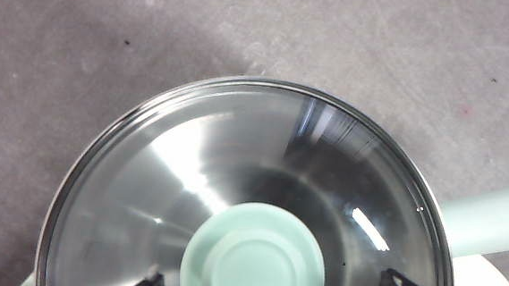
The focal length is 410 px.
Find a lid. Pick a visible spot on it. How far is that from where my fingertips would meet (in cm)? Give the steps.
Where the fingertips would meet: pixel (276, 283), depth: about 12.3 cm
Lid: pixel (250, 276), depth: about 11.6 cm
Ahead = object depth - fingertip depth = 11.6 - 12.3 = -0.7 cm
Right of the fingertips: about -0.8 cm
Down from the fingertips: about -0.4 cm
Total distance = sqrt(ahead^2 + right^2 + down^2) = sqrt((-0.7)^2 + (-0.8)^2 + (-0.4)^2) = 1.1 cm
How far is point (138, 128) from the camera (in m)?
0.159
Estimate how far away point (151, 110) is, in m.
0.160
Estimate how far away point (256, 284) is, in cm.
11.6
